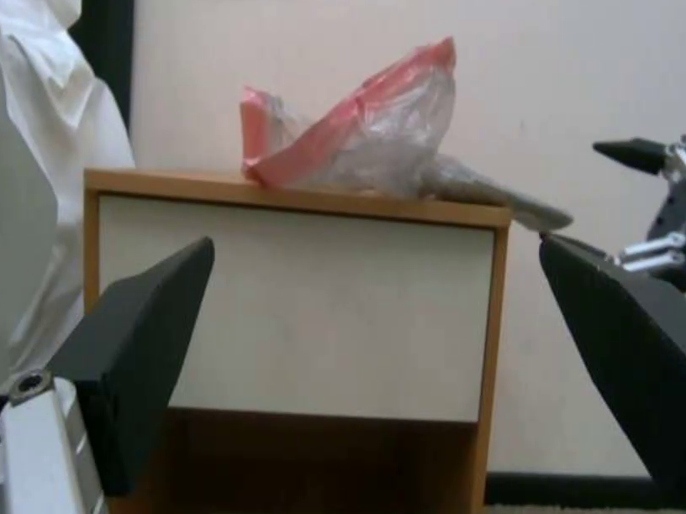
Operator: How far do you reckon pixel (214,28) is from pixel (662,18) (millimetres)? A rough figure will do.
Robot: ~768mm
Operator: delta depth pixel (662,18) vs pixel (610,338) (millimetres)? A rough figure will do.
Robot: ~614mm
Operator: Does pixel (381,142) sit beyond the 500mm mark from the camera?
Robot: No
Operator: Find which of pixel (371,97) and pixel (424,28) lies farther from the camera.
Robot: Pixel (424,28)
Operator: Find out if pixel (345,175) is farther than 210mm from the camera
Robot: Yes
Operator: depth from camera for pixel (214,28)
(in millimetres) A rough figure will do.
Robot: ~660mm
